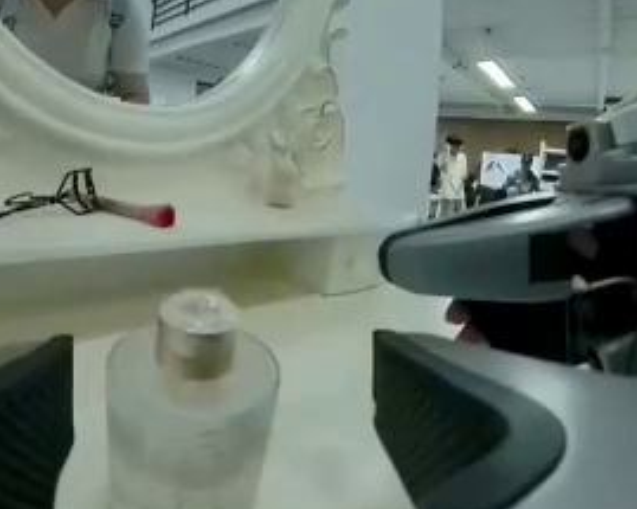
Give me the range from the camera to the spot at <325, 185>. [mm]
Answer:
~510 millimeters.
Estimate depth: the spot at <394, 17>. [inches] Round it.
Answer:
~24 inches.
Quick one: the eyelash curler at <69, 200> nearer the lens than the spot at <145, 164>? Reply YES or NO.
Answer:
YES.
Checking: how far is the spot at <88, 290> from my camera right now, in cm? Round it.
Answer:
~29 centimeters.
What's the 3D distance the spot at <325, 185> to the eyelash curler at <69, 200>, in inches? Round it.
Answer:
~14 inches.
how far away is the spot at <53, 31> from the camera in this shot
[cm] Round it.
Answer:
~22 centimeters.
